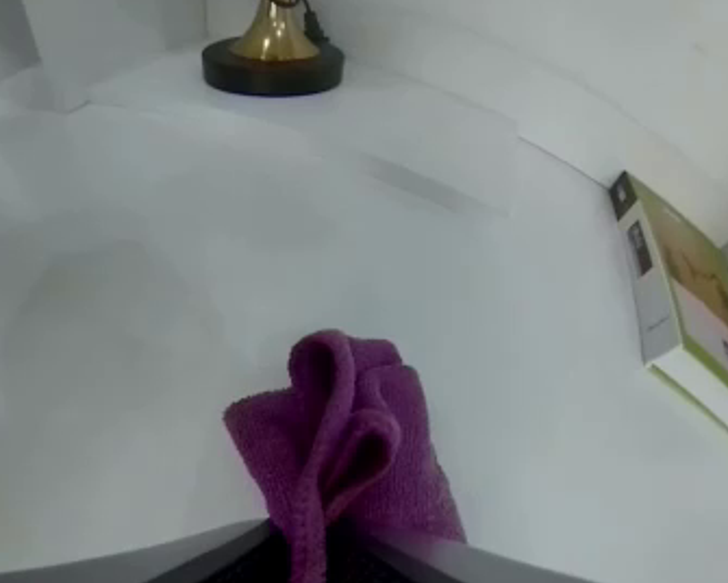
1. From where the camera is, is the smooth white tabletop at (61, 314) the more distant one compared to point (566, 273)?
No
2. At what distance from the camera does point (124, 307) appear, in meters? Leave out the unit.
0.14
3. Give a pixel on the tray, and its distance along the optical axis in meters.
Not found
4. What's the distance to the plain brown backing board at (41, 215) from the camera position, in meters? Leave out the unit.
No plain brown backing board in this image
